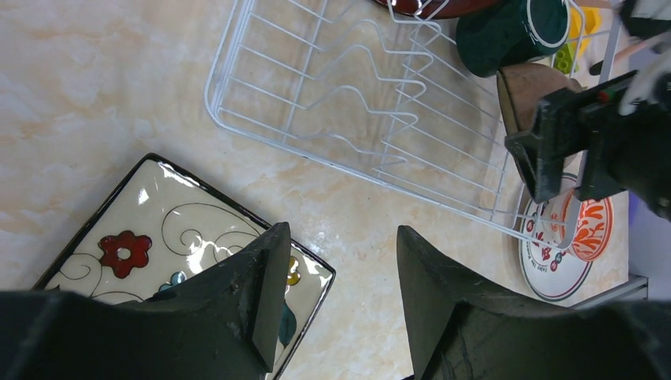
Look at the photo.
* **the teal mug at <516, 32> left/right of gripper:** right
* **distance camera to the teal mug at <516, 32> (inches):** 13.5
* **lateral move to align with the square floral plate at <166, 227> (inches; use signs: + is left):** 5.9
* **jaw tips to the rack at <341, 83> forward along the gripper's pointing direction (inches):** 9.6
